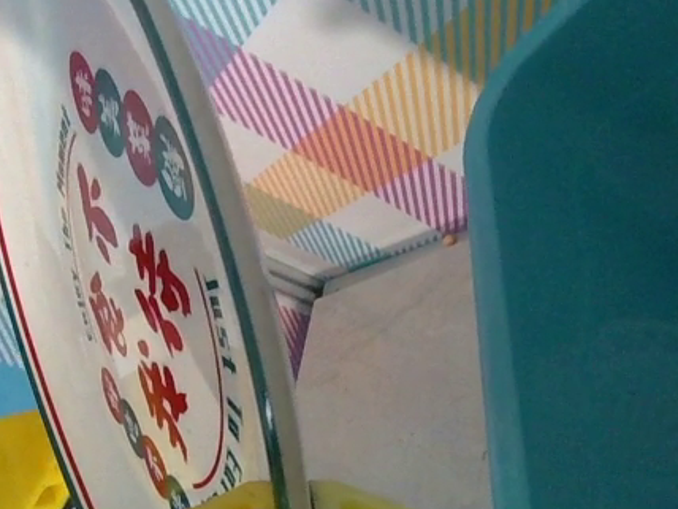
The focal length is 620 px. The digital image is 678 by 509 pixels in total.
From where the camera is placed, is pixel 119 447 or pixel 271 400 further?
pixel 119 447

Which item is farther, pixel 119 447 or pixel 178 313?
pixel 119 447

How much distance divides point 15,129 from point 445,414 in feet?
1.341

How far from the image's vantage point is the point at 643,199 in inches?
11.53

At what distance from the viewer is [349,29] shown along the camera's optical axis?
1.315 feet

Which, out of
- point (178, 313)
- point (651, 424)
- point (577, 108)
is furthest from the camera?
point (577, 108)

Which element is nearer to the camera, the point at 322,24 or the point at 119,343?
the point at 119,343

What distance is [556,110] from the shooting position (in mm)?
272

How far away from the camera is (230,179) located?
0.212 feet

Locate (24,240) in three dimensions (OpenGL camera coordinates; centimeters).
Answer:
(-9.5, 0.4, -18.0)

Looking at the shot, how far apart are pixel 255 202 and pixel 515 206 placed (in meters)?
0.431

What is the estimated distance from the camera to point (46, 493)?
20.7 centimetres

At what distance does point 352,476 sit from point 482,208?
1.280 feet

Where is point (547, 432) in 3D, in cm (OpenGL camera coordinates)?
(6.4, -5.5, -19.7)

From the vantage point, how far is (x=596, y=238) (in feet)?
0.886

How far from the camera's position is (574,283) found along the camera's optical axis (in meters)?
0.246

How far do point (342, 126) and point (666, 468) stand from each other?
34.5 centimetres

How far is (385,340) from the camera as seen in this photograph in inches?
24.02

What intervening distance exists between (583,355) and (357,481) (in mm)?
377

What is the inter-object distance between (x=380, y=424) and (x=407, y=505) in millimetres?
86

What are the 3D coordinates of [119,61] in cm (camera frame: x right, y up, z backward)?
(-3.8, 3.3, -10.5)

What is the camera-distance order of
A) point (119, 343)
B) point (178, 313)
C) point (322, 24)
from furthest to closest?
point (322, 24) → point (119, 343) → point (178, 313)

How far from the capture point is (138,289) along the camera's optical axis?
0.434ft
